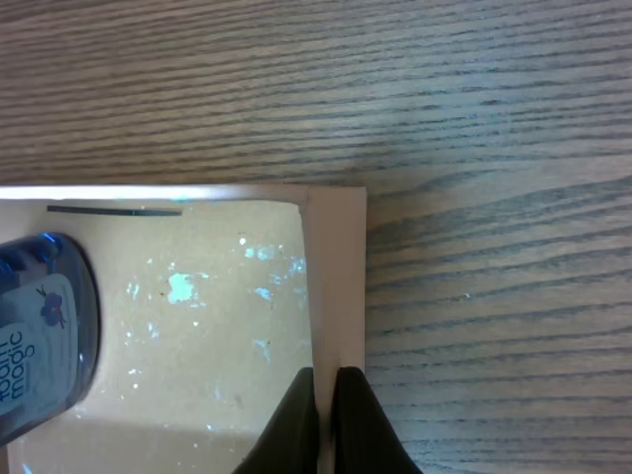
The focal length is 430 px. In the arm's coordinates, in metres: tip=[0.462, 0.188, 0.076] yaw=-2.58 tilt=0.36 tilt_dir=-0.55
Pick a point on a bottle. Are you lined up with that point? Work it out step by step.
Bottle: pixel (3, 302)
Going straight down, the gripper lands at: (359, 298)
Offset right in the picture ≈ -0.125 m
Offset up in the picture ≈ 0.003 m
Picture right, in the arm's axes = (cos(yaw), sin(yaw)) = (cos(-2.58), sin(-2.58)) = (-0.846, -0.533)
Picture up, in the arm's axes = (-sin(yaw), cos(yaw)) = (0.533, -0.846)
Move = offset right · picture right + offset up · picture up = -0.125 · (-0.846, -0.533) + 0.003 · (0.533, -0.846) = (0.107, 0.064) m
New position = tip + move = (0.462, 0.188) + (0.107, 0.064) = (0.569, 0.252) m
Length of the move = √(0.107² + 0.064²) = 0.125 m
Lined up (within 0.02 m)? 0.125 ≥ 0.02, so no
